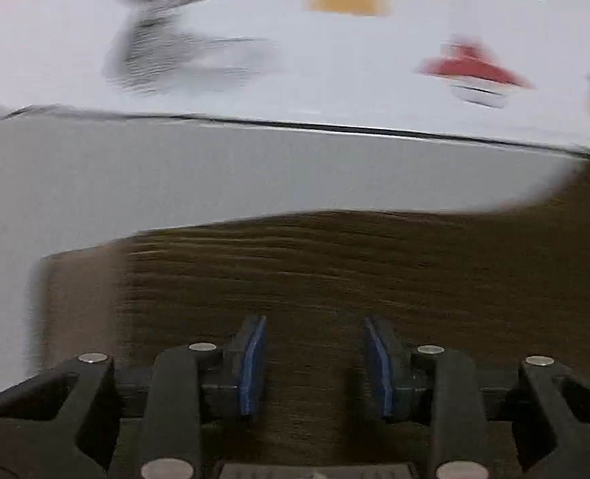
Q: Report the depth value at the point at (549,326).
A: I'd say 9.1 inches.
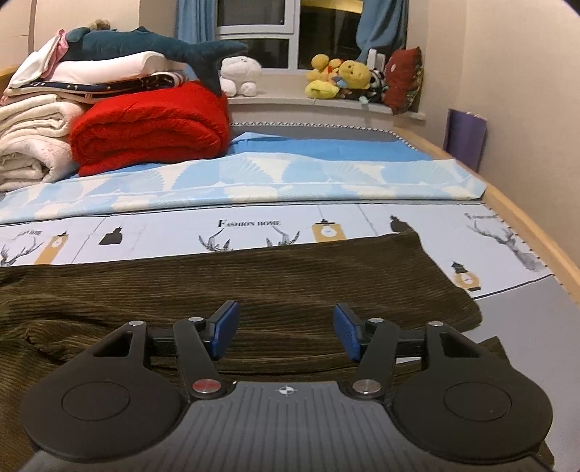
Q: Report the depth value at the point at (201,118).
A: I'd say 28.4 inches.
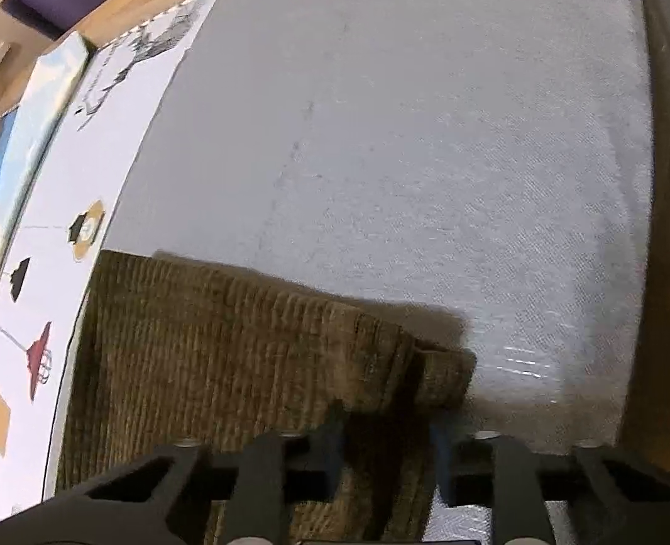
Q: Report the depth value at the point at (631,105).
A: I'd say 6.0 inches.
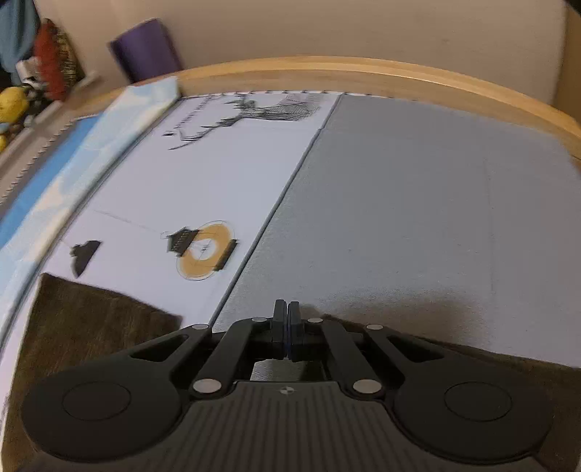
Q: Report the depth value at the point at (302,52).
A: I'd say 25.8 inches.
